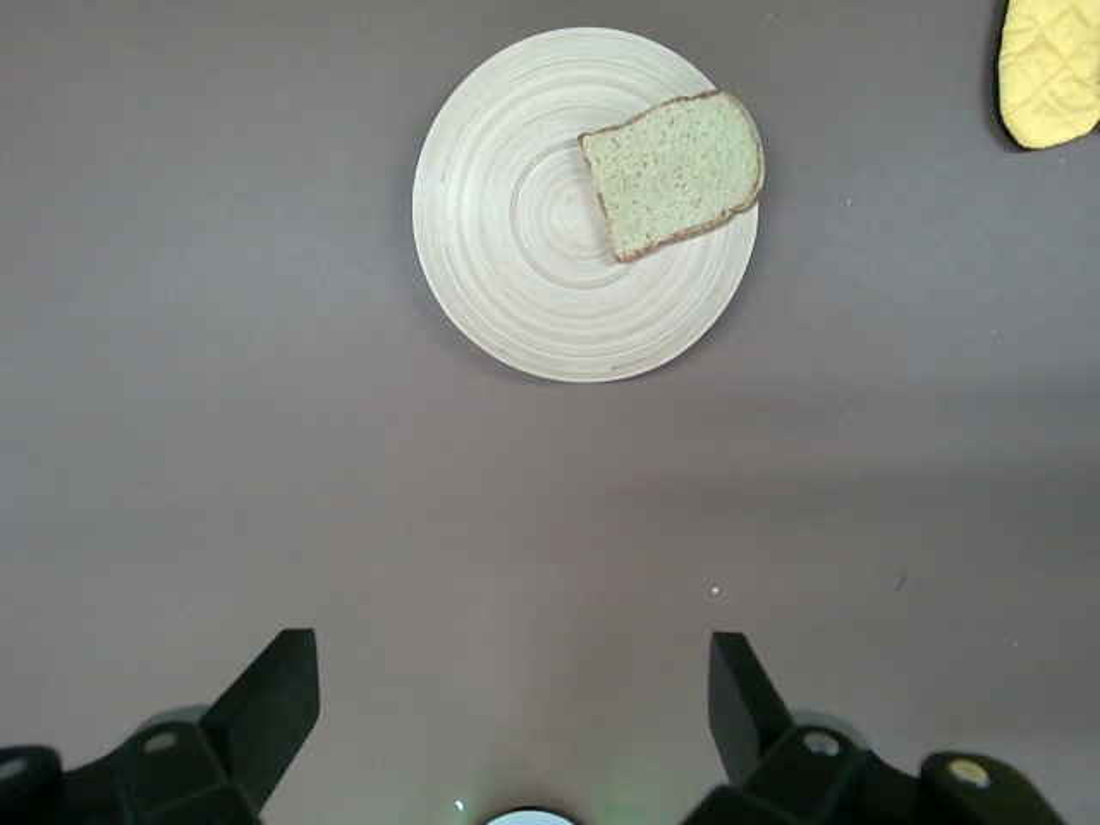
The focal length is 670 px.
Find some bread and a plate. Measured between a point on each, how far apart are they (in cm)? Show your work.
Bread: pixel (678, 171), depth ≈ 56.9 cm
Plate: pixel (513, 244), depth ≈ 61.3 cm
Gap in the image plane ≈ 15.3 cm
Depth gap = 61.3 − 56.9 = 4.4 cm
Distance = √(gap in the image plane² + depth gap²) = √(15.3² + 4.4²) = 15.9 cm
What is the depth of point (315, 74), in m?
0.604
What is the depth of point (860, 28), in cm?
59.1
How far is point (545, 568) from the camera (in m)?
0.669
